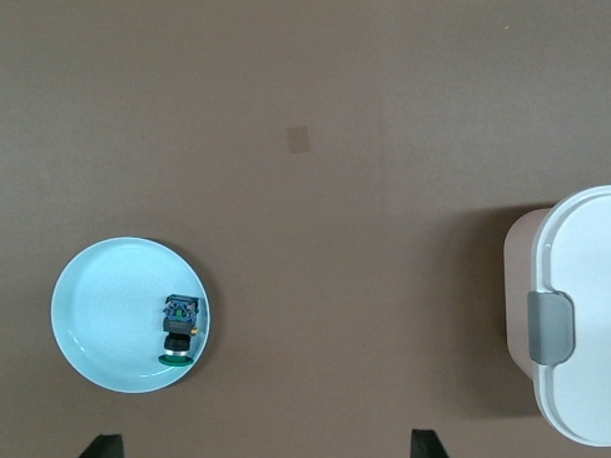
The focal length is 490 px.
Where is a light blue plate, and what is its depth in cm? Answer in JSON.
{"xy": [114, 288], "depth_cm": 57.4}
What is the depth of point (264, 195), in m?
0.561
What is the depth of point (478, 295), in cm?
57.2
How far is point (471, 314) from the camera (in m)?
0.575
